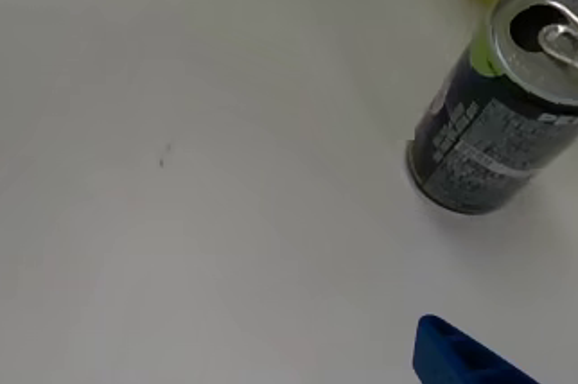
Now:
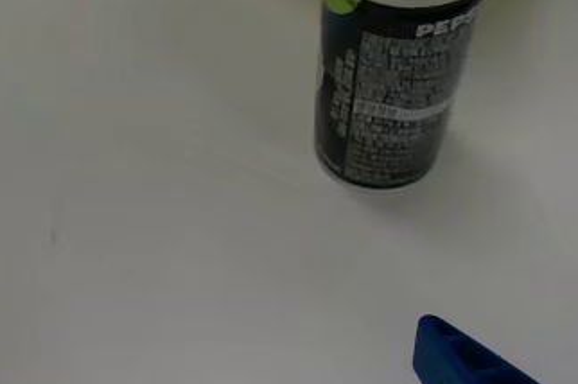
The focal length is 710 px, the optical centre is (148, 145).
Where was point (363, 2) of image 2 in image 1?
[504, 77]
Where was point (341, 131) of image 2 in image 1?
[437, 158]
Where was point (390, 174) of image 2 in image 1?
[462, 203]
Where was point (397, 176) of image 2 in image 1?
[468, 206]
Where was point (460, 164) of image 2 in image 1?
[528, 211]
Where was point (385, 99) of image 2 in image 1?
[486, 150]
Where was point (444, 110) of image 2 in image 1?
[532, 174]
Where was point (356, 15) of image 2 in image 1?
[493, 82]
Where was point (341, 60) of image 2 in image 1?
[463, 107]
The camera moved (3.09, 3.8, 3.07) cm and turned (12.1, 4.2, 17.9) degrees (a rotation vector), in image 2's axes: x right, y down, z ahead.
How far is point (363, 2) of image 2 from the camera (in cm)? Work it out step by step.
In image 1: (504, 77)
Lens distortion: small
Corrected for the turn = (504, 77) rotated by (-12.1, -4.2, -17.9) degrees = (424, 131)
Shift in y = 131 - 2 = 129 px
Pixels from centre = 131 - 145 = -14 px
Depth = (focal length * move down - pixels from centre * move ahead) / shift = (710 * 3.8 - (-14) * 3.07) / 129 = (2698 - (-42.98)) / 129 = 2740.98 / 129 = 21.2 cm
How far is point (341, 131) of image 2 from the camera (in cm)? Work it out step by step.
In image 1: (437, 158)
Lens distortion: small
Corrected for the turn = (437, 158) rotated by (-12.1, -4.2, -17.9) degrees = (395, 224)
Shift in y = 224 - 131 = 93 px
Pixels from centre = 224 - 145 = 79 px
Depth = (focal length * move down - pixels from centre * move ahead) / shift = (710 * 3.8 - 79 * 3.07) / 93 = (2698 - 242.53) / 93 = 2455.47 / 93 = 26.4 cm
